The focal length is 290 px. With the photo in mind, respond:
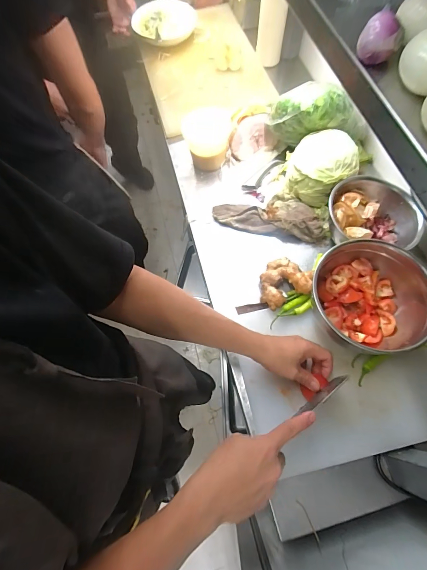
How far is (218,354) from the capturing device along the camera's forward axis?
1.517 m

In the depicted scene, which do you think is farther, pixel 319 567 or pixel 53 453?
pixel 319 567

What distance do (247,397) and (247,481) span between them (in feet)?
0.814

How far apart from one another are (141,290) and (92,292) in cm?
9.9

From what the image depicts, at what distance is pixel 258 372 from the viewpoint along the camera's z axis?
0.560 metres

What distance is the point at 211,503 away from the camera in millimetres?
330

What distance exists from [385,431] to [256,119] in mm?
741

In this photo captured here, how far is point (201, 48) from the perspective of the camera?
1013mm

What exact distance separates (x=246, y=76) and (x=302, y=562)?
125.2 centimetres

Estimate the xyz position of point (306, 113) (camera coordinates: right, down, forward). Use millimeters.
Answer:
(199, -364, 631)

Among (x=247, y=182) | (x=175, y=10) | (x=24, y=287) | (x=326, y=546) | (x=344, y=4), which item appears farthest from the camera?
(x=175, y=10)

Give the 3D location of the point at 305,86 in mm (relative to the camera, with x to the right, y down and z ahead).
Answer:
(209, -447, 669)

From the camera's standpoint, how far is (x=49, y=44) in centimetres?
55.9

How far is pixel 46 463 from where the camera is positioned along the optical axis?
0.228 meters

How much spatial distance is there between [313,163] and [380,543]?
0.743 m

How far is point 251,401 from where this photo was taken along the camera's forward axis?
1.885 feet

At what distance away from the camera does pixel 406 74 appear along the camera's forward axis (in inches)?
12.14

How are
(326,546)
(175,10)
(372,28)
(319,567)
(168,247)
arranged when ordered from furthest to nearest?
1. (168,247)
2. (175,10)
3. (326,546)
4. (319,567)
5. (372,28)

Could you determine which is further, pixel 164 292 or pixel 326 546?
pixel 326 546

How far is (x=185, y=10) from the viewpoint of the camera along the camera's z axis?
1036mm

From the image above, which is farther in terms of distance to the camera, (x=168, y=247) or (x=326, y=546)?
(x=168, y=247)

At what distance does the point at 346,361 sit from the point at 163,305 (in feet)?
1.261

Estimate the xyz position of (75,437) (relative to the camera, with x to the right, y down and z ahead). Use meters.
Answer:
(-0.122, 0.136, 0.262)
